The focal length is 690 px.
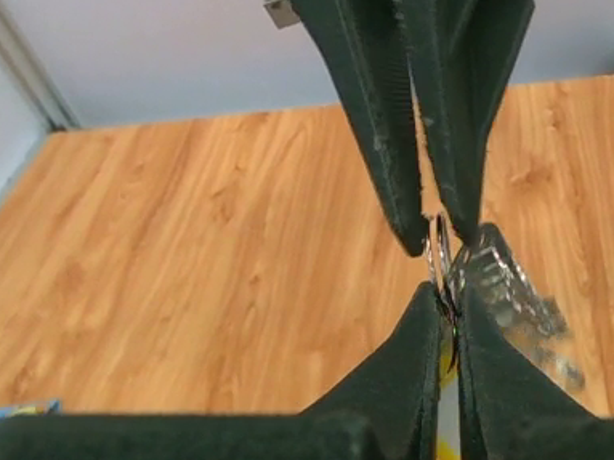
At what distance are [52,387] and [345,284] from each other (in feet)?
0.846

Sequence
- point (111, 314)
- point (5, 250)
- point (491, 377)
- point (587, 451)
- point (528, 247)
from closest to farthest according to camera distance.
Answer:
point (587, 451), point (491, 377), point (528, 247), point (111, 314), point (5, 250)

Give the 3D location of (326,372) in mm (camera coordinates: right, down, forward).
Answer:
(18, 112, 559)

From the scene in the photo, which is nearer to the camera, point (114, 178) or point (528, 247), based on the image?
point (528, 247)

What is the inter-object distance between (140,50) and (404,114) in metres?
0.799

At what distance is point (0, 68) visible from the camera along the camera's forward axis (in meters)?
0.917

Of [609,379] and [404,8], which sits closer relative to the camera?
[404,8]

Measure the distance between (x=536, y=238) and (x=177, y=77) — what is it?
20.55 inches

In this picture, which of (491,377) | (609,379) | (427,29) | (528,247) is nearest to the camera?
(491,377)

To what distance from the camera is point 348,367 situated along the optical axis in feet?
1.823

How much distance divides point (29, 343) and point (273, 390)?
251 mm

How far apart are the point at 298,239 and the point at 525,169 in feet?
0.749

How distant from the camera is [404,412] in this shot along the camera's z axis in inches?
3.18

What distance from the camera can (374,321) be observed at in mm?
578

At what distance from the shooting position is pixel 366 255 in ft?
2.083

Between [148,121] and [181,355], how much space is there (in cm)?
44.4

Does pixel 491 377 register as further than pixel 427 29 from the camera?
No

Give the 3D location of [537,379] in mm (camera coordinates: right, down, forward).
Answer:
(31, 20, 89)

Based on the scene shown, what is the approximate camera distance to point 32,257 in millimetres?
775

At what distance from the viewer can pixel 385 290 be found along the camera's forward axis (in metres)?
0.599

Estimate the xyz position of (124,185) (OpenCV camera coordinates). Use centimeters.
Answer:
(-19.5, -5.0, 82.1)

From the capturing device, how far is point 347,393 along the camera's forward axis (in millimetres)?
89

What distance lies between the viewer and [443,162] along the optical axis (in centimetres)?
12.8
